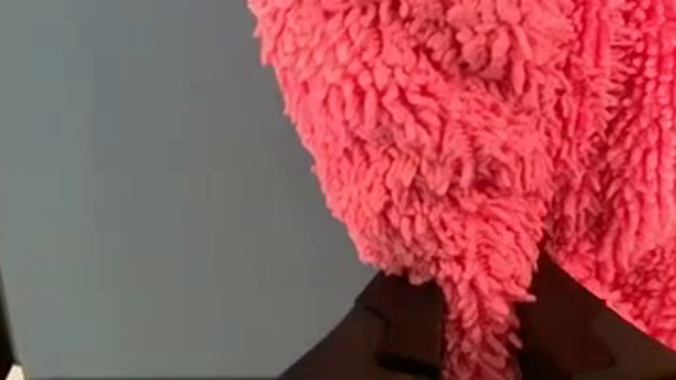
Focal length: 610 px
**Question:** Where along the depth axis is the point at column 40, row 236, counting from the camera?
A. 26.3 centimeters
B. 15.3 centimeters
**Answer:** B

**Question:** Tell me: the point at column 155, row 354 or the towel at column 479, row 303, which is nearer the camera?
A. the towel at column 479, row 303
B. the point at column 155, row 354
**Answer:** A

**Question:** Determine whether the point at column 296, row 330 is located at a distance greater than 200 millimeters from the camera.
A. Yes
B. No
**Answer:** B

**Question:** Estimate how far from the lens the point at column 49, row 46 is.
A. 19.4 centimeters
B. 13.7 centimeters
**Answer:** B

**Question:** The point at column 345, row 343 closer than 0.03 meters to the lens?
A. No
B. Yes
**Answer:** A

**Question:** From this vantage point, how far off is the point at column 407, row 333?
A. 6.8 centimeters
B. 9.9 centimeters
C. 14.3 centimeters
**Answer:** A

